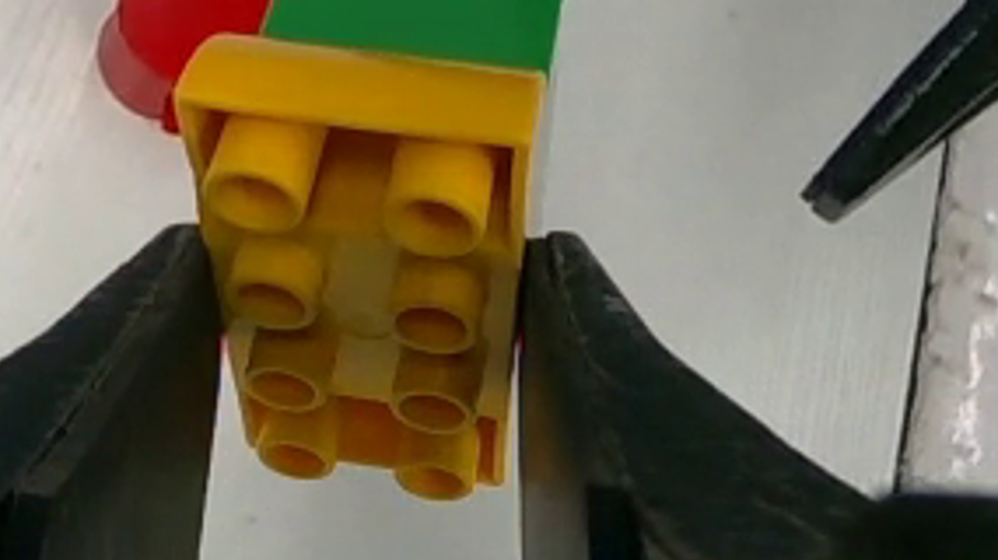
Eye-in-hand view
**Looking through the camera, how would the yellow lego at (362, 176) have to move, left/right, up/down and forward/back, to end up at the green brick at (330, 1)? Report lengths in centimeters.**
Left 0.4 cm, up 1.7 cm and forward 2.3 cm

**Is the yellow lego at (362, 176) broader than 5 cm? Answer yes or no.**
No

